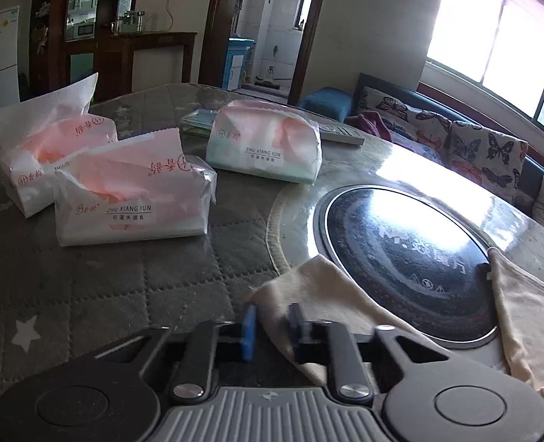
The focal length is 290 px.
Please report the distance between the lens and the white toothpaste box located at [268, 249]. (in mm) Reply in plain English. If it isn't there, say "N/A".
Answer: N/A
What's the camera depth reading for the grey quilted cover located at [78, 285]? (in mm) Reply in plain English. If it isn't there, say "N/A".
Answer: Estimated at 163 millimetres.
